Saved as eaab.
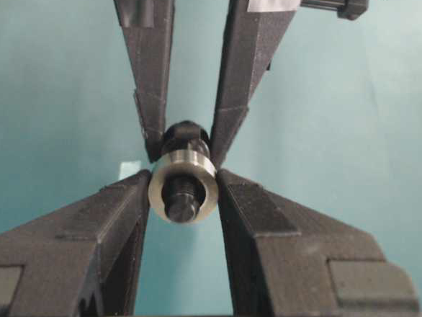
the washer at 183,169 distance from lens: 16 centimeters
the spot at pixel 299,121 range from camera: 35 centimeters
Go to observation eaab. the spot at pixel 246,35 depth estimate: 17 centimeters
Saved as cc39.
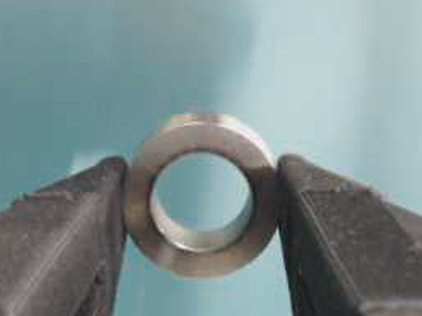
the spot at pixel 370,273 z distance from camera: 9 centimeters
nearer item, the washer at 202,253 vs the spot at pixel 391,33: The washer at 202,253
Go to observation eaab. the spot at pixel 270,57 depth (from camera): 17 centimeters
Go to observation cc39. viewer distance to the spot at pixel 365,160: 32 centimeters
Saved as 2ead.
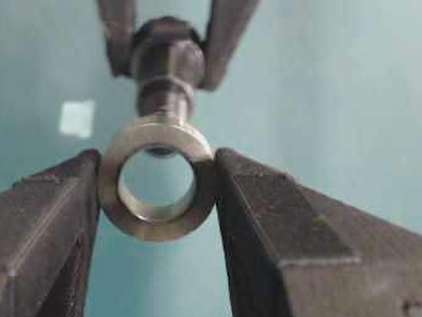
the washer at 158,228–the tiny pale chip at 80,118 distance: 15 centimeters
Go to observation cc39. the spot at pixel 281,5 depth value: 35 centimeters
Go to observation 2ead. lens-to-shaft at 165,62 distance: 20 centimeters
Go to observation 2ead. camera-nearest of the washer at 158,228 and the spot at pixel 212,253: The washer at 158,228
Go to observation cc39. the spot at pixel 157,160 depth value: 16 centimeters
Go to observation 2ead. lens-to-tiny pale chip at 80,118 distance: 31 centimeters
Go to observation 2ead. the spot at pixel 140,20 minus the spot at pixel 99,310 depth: 8 centimeters
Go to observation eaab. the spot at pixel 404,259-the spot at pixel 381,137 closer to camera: The spot at pixel 404,259
